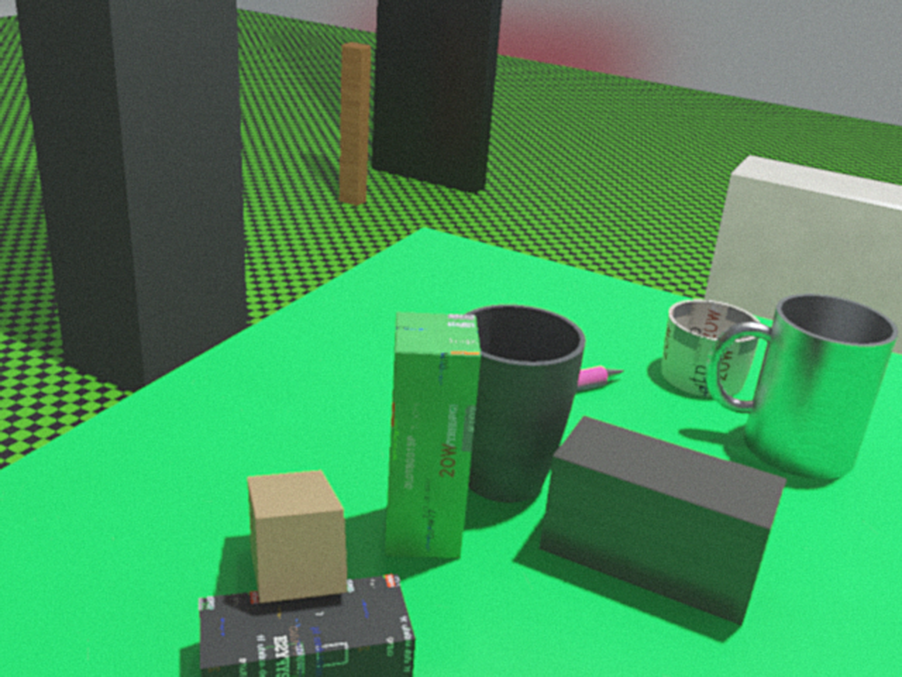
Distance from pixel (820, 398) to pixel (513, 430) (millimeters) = 212 mm
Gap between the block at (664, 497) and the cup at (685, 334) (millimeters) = 180 mm
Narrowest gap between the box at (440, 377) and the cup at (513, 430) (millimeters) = 8 mm
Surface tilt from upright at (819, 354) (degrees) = 0°
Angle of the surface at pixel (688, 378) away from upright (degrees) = 5°
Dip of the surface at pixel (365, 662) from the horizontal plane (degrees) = 90°
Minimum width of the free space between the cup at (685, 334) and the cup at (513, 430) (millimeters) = 155 mm
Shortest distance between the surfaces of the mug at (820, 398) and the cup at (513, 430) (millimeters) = 122 mm
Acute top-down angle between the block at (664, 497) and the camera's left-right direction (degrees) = 27°
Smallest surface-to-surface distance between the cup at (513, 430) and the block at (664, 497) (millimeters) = 10 mm
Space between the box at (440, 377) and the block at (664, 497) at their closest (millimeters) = 47 mm
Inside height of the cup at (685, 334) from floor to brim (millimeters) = 46 mm
